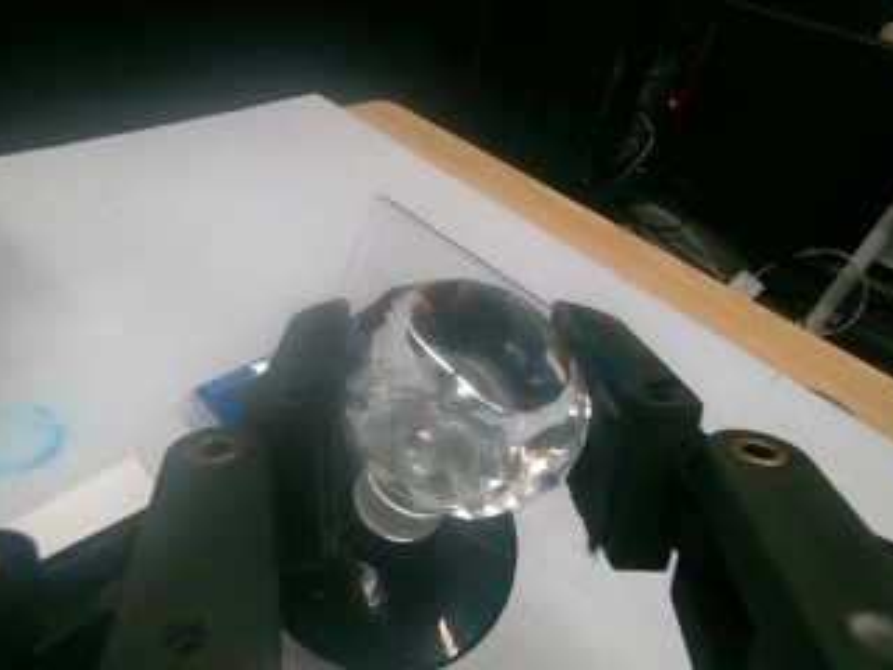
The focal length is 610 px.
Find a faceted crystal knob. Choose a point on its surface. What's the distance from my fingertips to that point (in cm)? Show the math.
Where the fingertips would meet: pixel (448, 370), depth ~ 11.2 cm
Faceted crystal knob: pixel (464, 417), depth ~ 8.5 cm
Ahead = object depth - fingertip depth = 8.5 - 11.2 = -2.7 cm
Right of the fingertips ~ 0.0 cm
Down from the fingertips ~ 0.5 cm
Distance = sqrt(ahead**2 + right**2 + down**2) = sqrt((-2.7)**2 + 0.0**2 + 0.5**2) = 2.7 cm
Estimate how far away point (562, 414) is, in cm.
8.5
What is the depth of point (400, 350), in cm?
9.0
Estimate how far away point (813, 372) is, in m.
0.42
